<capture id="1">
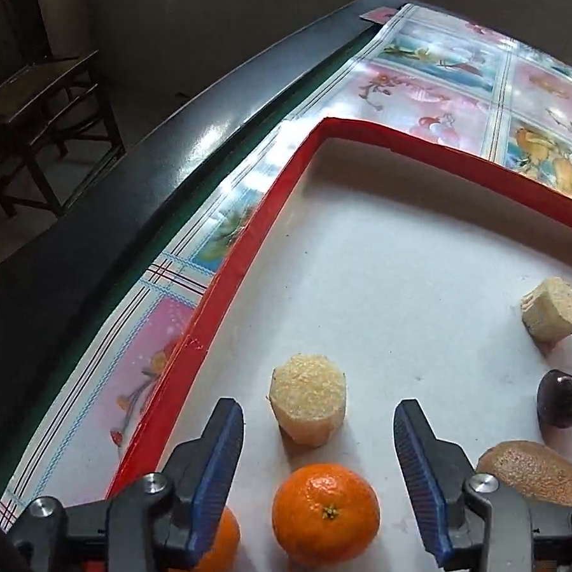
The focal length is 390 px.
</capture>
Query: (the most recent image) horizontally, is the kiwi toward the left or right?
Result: right
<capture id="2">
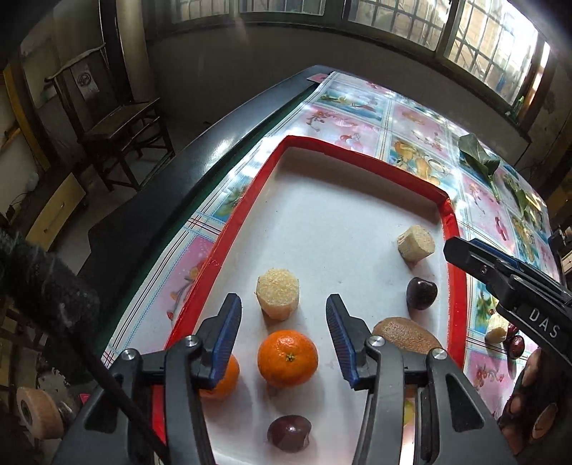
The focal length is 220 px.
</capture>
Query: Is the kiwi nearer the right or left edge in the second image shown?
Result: right
